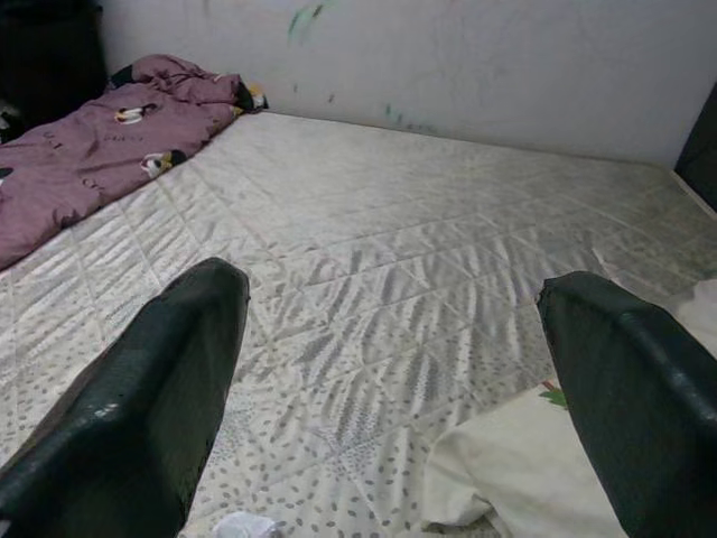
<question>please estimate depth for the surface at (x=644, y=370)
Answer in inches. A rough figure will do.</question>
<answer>Around 3 inches.</answer>
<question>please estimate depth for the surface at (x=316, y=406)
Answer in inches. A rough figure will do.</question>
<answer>Around 21 inches.</answer>
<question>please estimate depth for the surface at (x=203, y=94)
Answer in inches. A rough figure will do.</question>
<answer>Around 53 inches.</answer>
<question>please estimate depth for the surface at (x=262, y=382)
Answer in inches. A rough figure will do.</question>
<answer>Around 22 inches.</answer>
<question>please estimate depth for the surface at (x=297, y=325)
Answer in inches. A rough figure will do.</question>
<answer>Around 25 inches.</answer>
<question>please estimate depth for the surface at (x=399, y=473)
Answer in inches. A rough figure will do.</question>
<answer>Around 19 inches.</answer>
